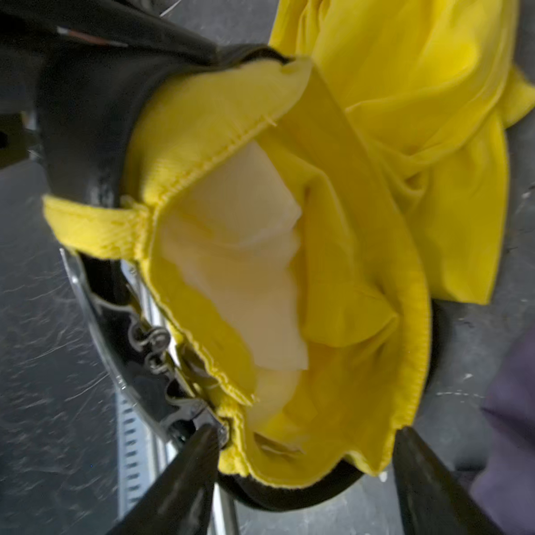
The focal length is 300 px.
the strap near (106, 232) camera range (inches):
3.1
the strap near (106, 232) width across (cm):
1.3
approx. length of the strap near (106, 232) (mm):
29
